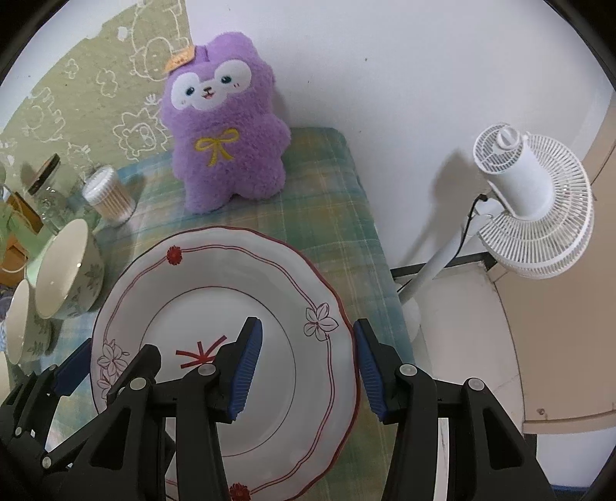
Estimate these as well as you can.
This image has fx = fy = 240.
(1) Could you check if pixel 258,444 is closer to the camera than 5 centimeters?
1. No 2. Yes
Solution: 1. No
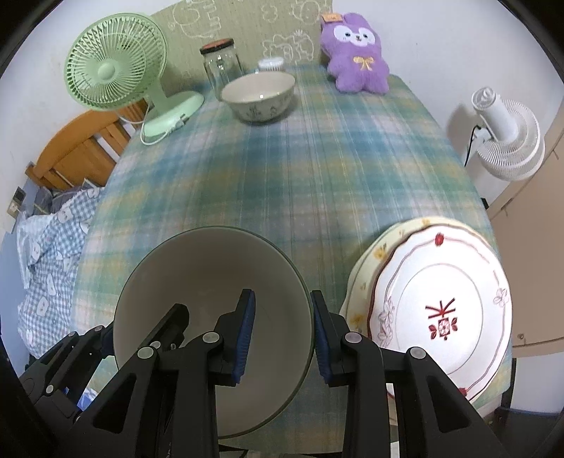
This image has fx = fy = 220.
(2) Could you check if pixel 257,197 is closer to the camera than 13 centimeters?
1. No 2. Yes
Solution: 1. No
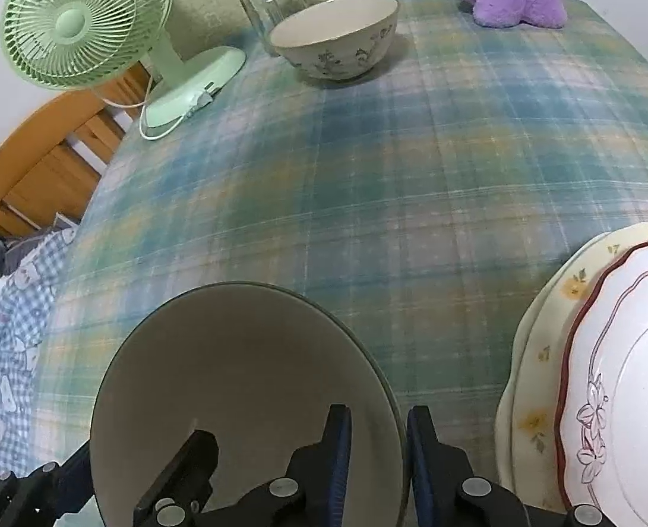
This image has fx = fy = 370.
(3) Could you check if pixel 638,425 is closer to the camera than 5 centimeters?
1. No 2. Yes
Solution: 1. No
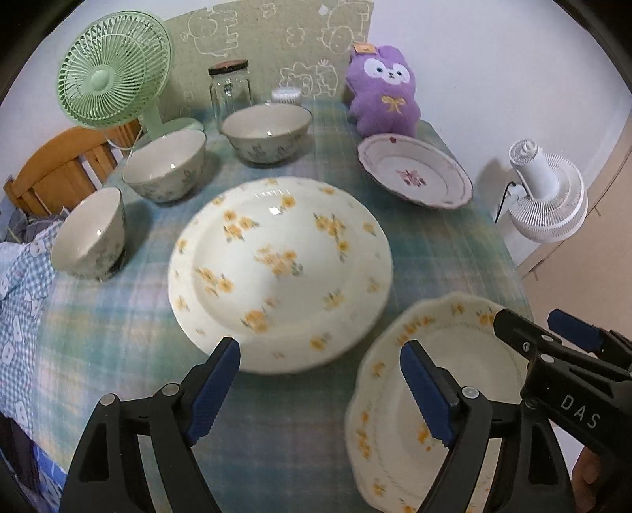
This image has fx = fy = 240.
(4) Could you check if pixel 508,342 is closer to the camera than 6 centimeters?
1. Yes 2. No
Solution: 2. No
